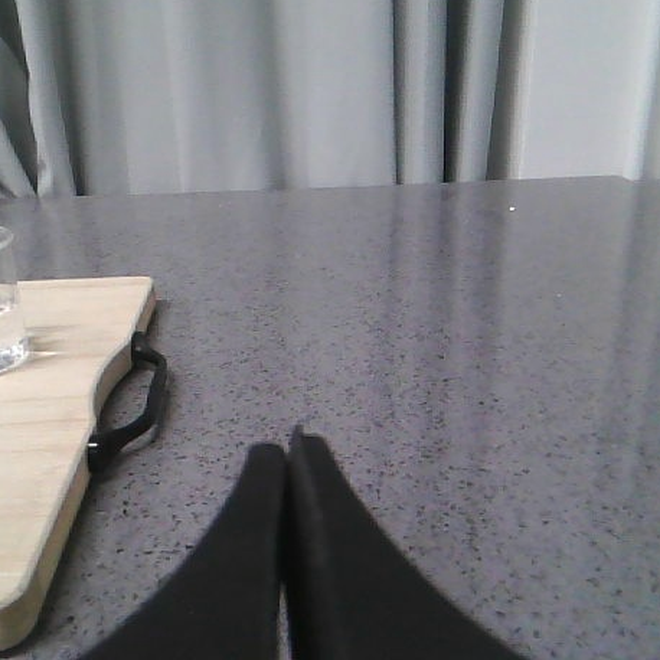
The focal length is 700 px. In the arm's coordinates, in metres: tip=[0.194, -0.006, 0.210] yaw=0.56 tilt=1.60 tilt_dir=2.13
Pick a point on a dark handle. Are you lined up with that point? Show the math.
Dark handle: at (104, 444)
Where the gripper would land if lowered straight down: below the picture
Gap right in the picture ≈ -0.080 m
Gap up in the picture ≈ 0.148 m
Picture right, in the arm's axes = (cos(yaw), sin(yaw)) = (cos(0.56), sin(0.56)) = (0.847, 0.531)
Picture up, in the arm's axes = (-sin(yaw), cos(yaw)) = (-0.531, 0.847)
Move = gap right × picture right + gap up × picture up = -0.080 × (0.847, 0.531) + 0.148 × (-0.531, 0.847) = (-0.146, 0.083) m
Goal = tip + move = (0.194, -0.006) + (-0.146, 0.083) = (0.048, 0.077) m
Length of the move = √((-0.146)² + 0.083²) = 0.168 m
Lined up (within 0.02 m)? 0.168 ≥ 0.02, so no
